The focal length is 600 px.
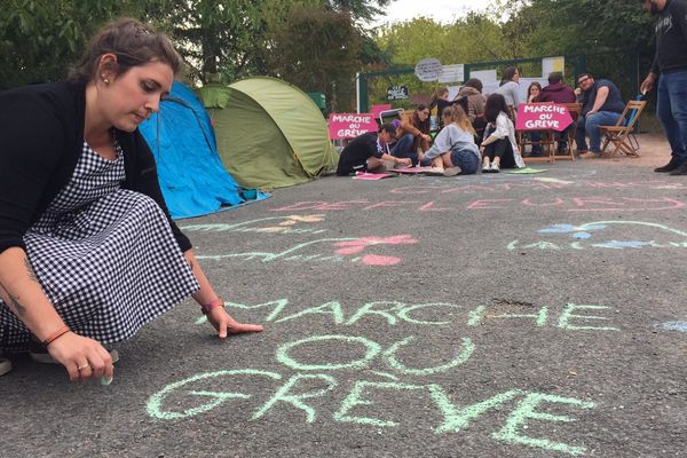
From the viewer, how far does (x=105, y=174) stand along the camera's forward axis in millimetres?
2100

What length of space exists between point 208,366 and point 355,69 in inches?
662

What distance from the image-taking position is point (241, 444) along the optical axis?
1582 mm

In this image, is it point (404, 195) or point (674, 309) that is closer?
point (674, 309)

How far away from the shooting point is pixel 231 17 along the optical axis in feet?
20.4

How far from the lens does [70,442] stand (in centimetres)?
163

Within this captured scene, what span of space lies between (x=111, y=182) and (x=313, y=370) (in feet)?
3.21

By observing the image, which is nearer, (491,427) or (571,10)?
(491,427)

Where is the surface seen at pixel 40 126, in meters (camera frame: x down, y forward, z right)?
(-0.30, 1.78, -0.89)

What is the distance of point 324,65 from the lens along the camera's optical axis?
17422mm

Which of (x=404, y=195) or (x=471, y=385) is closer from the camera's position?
(x=471, y=385)

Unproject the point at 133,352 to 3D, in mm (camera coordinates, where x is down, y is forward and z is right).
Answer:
(464, 2273, -792)

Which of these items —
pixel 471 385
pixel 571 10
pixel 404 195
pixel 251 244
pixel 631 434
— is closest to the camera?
pixel 631 434

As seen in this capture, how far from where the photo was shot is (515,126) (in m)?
9.66

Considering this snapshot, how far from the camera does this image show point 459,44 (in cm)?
2836

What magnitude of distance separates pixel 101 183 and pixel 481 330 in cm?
150

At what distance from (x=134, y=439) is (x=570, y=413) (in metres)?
1.19

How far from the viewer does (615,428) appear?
158 centimetres

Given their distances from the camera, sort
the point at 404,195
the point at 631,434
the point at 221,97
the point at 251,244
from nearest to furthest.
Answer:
the point at 631,434 → the point at 251,244 → the point at 404,195 → the point at 221,97

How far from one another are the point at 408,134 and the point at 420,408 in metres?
8.01

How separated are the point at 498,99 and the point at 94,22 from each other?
565cm

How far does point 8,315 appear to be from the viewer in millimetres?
1923

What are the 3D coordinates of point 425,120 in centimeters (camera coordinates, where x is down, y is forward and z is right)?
(-183, 1020, 139)
